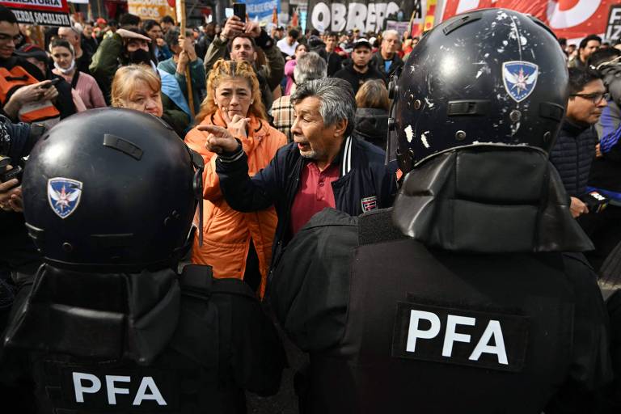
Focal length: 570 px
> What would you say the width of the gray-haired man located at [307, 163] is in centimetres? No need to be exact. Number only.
51
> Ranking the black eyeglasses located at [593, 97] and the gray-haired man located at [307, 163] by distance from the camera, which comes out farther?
black eyeglasses
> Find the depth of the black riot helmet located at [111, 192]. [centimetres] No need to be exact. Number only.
114
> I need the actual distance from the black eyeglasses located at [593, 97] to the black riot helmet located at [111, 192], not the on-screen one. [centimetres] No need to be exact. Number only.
183
